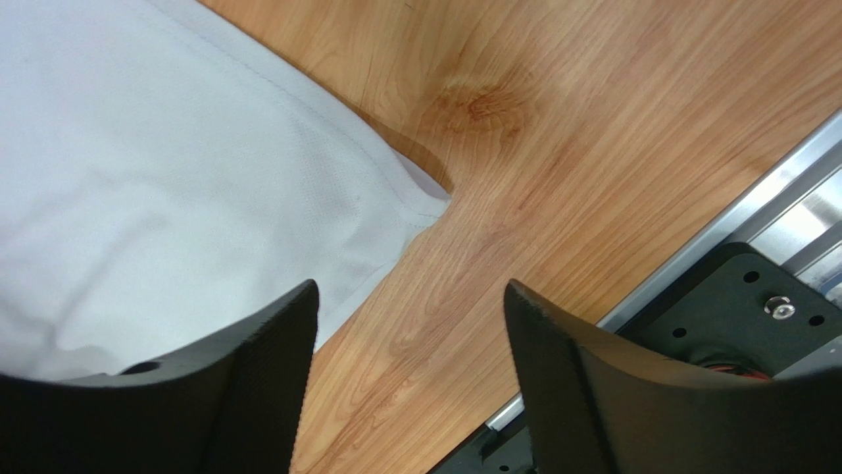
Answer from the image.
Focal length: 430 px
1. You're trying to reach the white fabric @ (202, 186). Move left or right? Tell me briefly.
From what I can see, left.
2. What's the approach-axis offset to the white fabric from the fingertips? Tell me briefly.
Looks like 7.4 centimetres.
